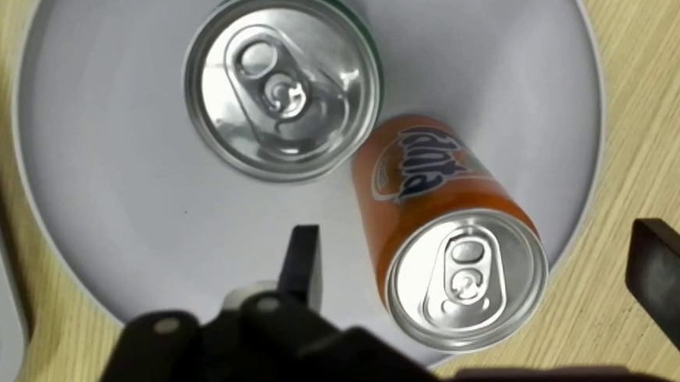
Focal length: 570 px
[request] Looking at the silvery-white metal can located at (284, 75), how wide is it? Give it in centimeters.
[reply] Approximately 5.3 centimeters.
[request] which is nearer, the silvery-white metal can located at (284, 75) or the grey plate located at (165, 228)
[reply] The silvery-white metal can.
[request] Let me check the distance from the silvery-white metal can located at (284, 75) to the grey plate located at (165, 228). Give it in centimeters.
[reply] Approximately 15.8 centimeters.
